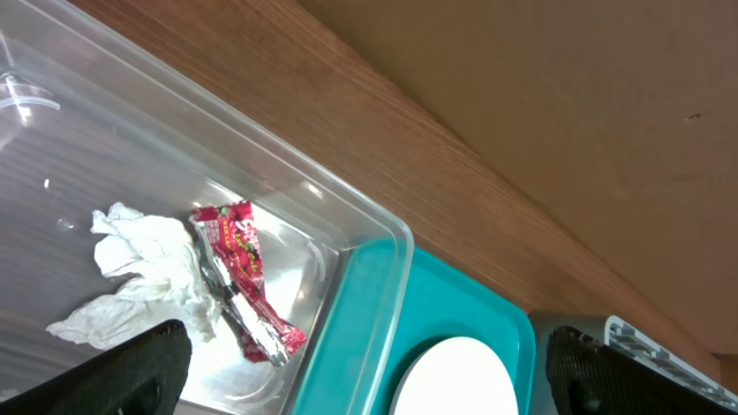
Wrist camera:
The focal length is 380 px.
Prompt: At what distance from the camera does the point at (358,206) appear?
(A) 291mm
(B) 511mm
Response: A

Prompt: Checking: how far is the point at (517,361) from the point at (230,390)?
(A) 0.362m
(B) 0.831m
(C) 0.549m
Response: A

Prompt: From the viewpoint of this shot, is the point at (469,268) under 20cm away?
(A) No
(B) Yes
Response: A

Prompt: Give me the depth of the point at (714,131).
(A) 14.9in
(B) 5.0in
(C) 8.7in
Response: A

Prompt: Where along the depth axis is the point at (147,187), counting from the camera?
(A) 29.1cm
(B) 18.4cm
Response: A

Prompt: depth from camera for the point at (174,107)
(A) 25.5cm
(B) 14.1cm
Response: A

